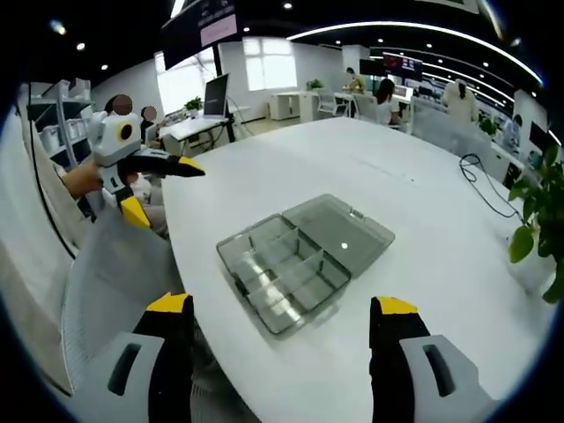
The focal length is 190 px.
Operator: What's the distance to the point at [248, 97] from the camera position?
Robot: 13.3 feet or so.
Operator: Tell me the distance from the camera to the point at [171, 101].
Robot: Roughly 10.4 feet.
Operator: what depth is the point at [278, 86] at
Robot: Roughly 13.9 feet from the viewpoint.
Operator: how far away is the point at [163, 97] from the point at [171, 101]
Robot: 0.8 feet
Operator: Please tell me the depth of the point at [426, 188] as seen from the camera.
Robot: Its depth is about 1.3 feet.
Operator: Which is the more distant of the point at [163, 97] and the point at [412, 294]?
Robot: That's the point at [163, 97].
Operator: What distance separates the point at [204, 296] from the camera?
Robot: Somewhere near 0.8 feet.
